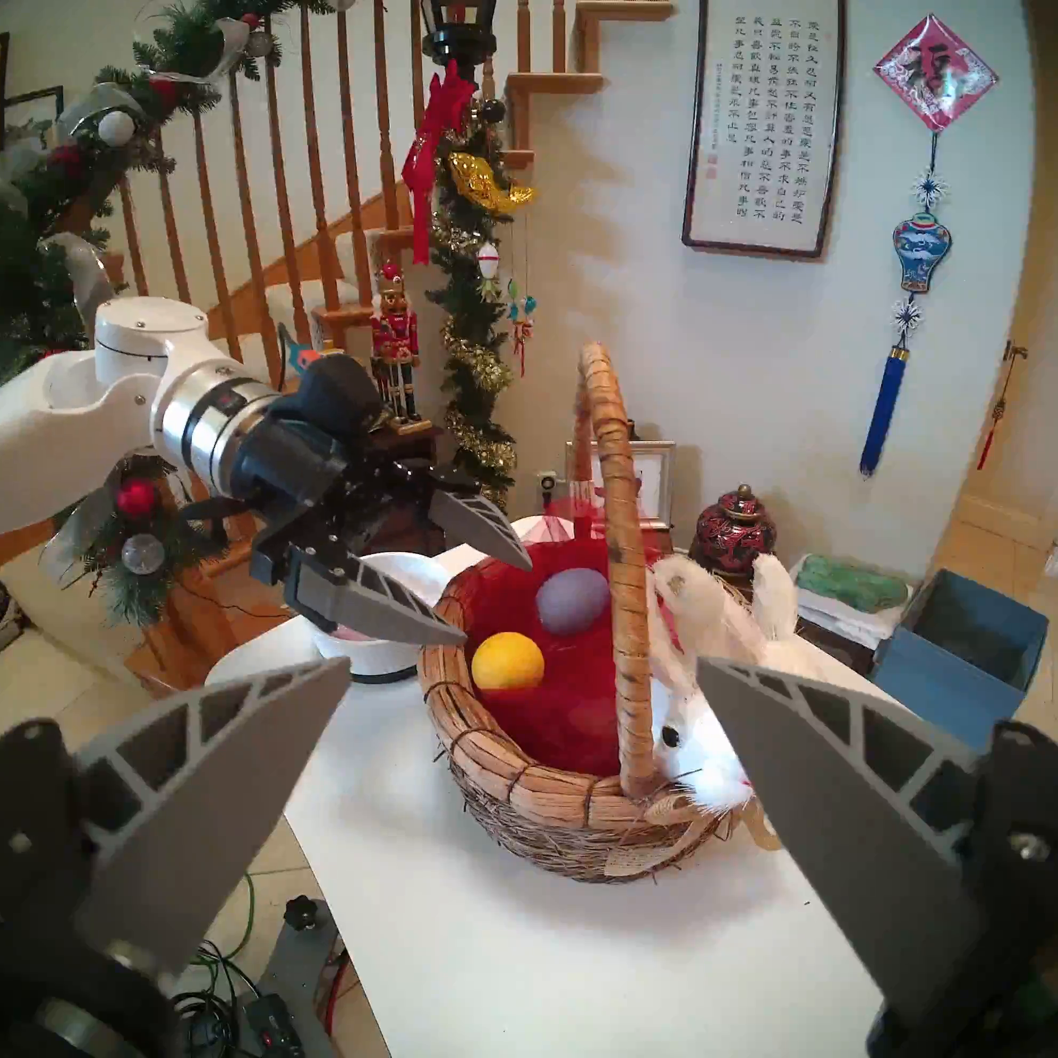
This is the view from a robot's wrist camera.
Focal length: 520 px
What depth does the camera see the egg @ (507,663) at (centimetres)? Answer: roughly 28.7 cm
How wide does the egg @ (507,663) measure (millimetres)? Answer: roughly 41 mm
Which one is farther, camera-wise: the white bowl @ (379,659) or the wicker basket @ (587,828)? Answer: the white bowl
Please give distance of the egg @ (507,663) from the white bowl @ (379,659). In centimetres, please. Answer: roughly 18.1 cm
